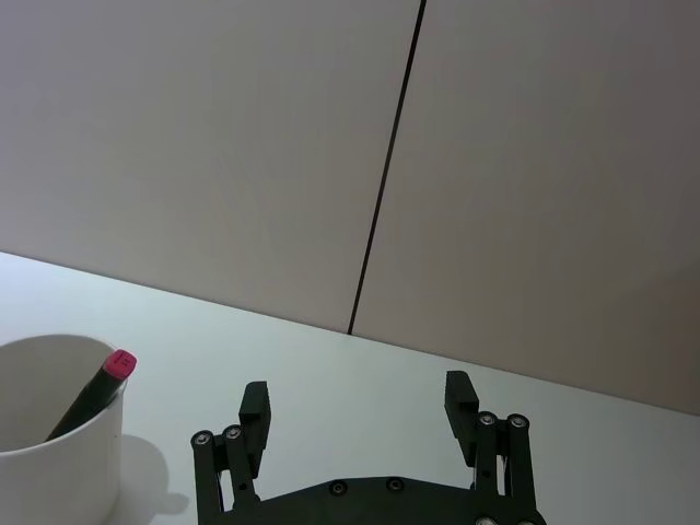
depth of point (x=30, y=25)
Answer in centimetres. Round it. 39 cm
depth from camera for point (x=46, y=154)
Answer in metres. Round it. 0.45 m
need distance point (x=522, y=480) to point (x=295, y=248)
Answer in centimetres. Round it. 34 cm
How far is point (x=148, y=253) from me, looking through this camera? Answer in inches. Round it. 19 in
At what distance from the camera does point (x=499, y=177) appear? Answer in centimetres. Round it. 37 cm
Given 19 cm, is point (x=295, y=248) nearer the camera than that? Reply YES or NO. NO
